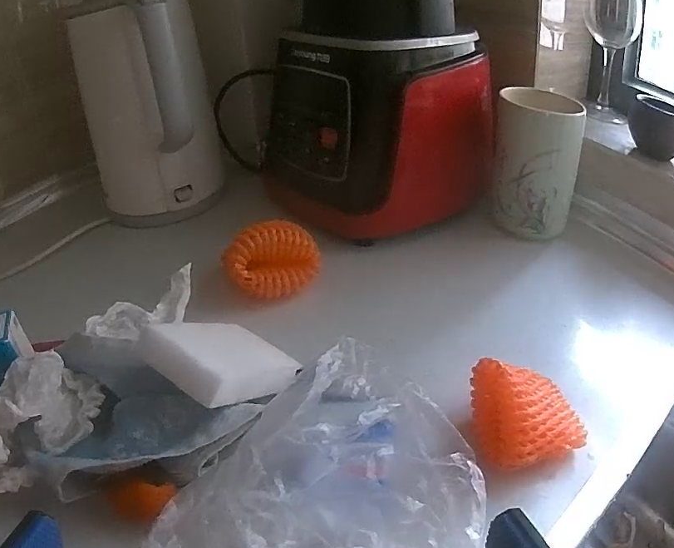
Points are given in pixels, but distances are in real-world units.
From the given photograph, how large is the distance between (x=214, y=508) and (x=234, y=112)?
1.580 ft

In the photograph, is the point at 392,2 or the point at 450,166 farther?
the point at 450,166

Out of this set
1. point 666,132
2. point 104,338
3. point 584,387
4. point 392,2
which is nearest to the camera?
point 104,338

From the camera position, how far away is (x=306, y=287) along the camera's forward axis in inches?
17.24

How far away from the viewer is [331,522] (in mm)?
226

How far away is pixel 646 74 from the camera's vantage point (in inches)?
22.31

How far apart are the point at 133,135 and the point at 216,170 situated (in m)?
0.108

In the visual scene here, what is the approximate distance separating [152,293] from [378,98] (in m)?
0.262

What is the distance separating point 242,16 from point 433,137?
0.838 ft

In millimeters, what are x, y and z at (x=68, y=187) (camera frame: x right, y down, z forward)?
(-365, -135, 639)

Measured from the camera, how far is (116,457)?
9.84 inches

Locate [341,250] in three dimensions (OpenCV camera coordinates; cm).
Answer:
(0.4, -2.2, 48.3)

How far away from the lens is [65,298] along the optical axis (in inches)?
17.54

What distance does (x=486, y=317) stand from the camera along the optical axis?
0.403 m

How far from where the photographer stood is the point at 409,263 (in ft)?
1.523

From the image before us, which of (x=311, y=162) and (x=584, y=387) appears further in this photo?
(x=311, y=162)

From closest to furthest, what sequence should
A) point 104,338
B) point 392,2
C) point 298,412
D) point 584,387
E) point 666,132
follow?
1. point 298,412
2. point 104,338
3. point 584,387
4. point 392,2
5. point 666,132

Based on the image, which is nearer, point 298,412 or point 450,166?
point 298,412

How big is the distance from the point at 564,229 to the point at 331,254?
255 mm

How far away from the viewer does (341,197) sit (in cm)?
46.4

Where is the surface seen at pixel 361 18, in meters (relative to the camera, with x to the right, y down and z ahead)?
(0.027, -0.226, 0.413)

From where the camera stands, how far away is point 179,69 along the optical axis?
0.424 meters

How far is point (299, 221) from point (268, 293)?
142 mm
